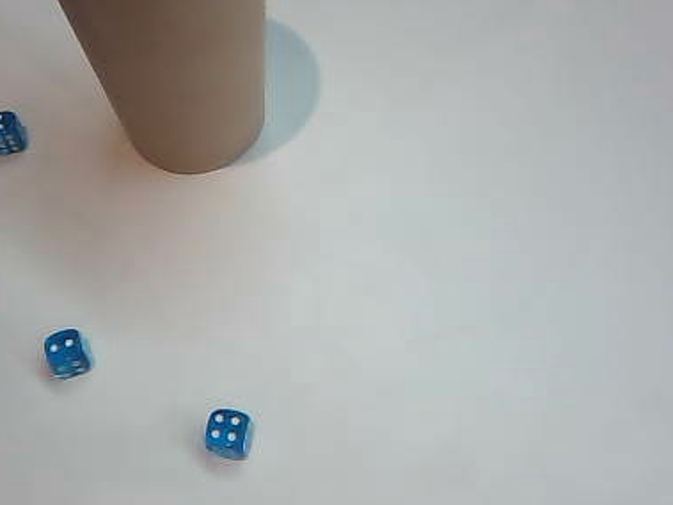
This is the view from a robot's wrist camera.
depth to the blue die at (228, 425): 234 mm
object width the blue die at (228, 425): 13 mm
